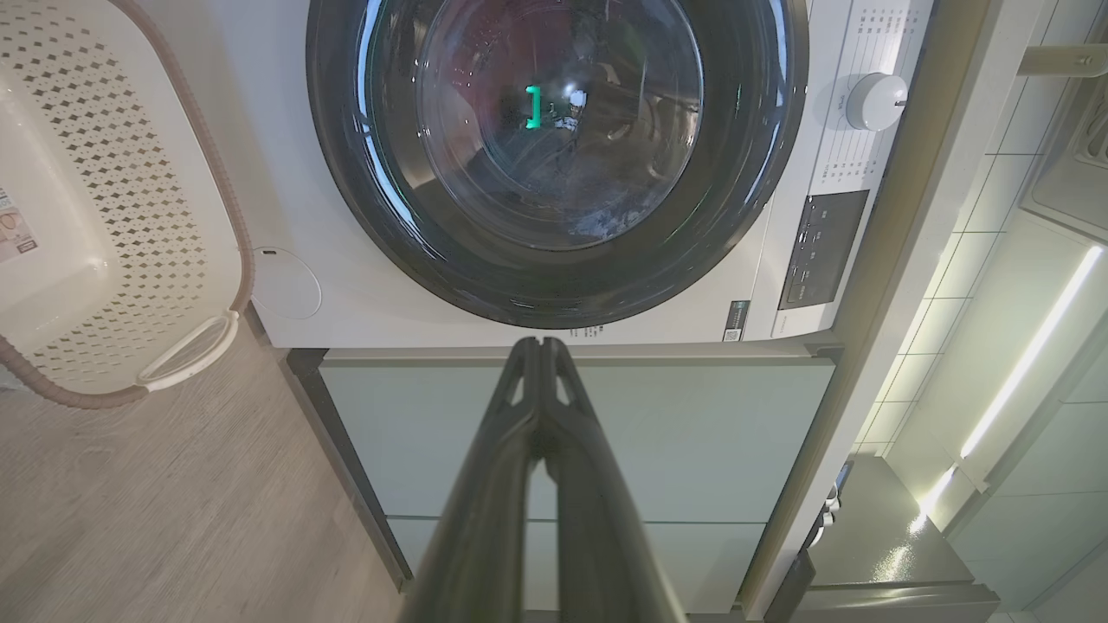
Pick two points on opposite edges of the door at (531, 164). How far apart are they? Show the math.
Real span ≈ 46.9 cm
Opposite edges: (327, 164), (786, 164)
Span in the image = 786 − 327 = 459 px
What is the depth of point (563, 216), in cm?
49.9
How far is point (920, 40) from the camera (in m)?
0.371
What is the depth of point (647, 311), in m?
0.541
